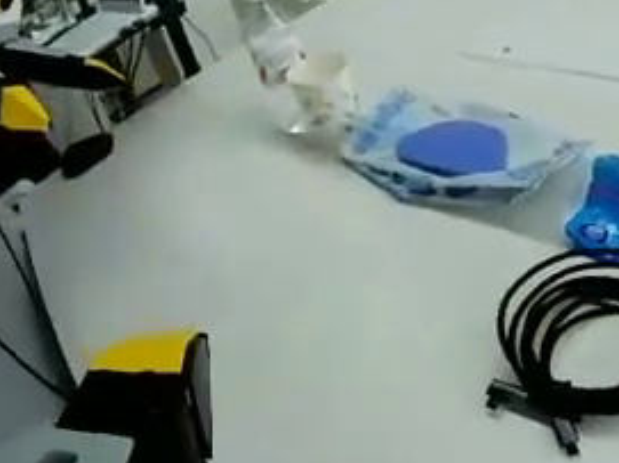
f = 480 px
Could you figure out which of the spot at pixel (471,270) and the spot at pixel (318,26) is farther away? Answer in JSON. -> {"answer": "spot at pixel (318,26)"}
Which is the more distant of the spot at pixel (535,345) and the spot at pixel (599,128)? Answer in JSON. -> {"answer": "spot at pixel (599,128)"}
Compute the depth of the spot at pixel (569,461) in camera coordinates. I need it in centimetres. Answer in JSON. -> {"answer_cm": 20.4}
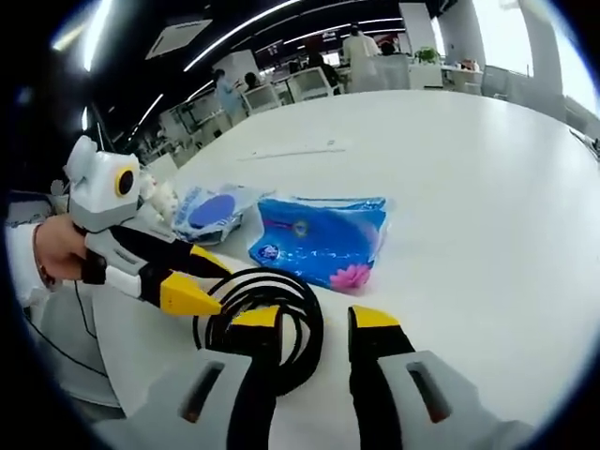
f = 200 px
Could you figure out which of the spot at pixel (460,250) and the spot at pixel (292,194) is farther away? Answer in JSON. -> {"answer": "spot at pixel (292,194)"}
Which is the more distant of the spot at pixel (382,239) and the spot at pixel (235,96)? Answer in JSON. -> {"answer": "spot at pixel (235,96)"}
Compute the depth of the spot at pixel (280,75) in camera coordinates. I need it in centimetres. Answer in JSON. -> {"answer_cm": 279.1}
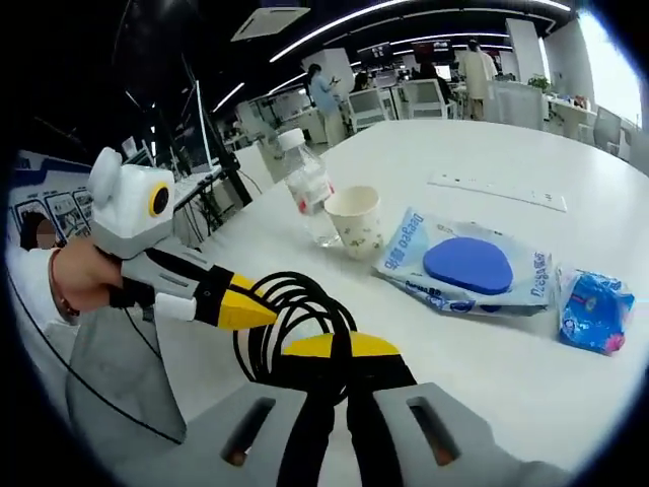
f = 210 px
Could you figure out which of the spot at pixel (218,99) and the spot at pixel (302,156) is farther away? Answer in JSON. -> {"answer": "spot at pixel (218,99)"}
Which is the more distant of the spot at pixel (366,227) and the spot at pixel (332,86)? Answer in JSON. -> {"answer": "spot at pixel (332,86)"}
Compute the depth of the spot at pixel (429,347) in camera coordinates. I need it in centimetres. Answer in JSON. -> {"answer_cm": 17.0}
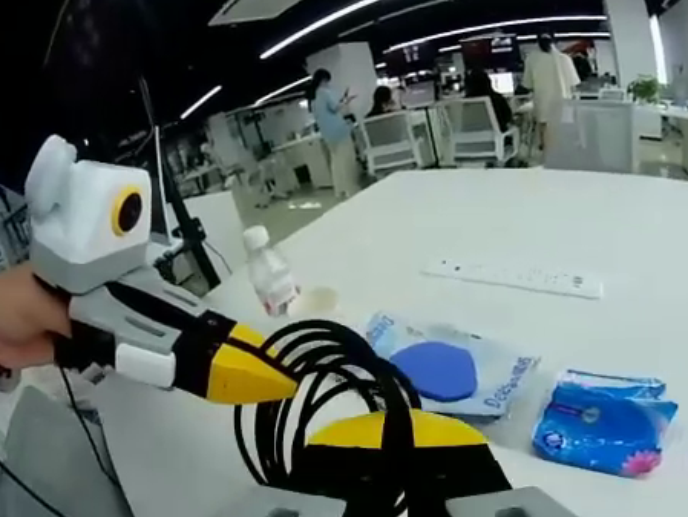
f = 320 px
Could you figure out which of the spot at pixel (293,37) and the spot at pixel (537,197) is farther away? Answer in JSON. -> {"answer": "spot at pixel (293,37)"}
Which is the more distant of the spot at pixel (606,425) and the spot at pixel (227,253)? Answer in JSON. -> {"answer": "spot at pixel (227,253)"}
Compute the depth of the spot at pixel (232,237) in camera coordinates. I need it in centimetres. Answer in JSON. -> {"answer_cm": 214.0}
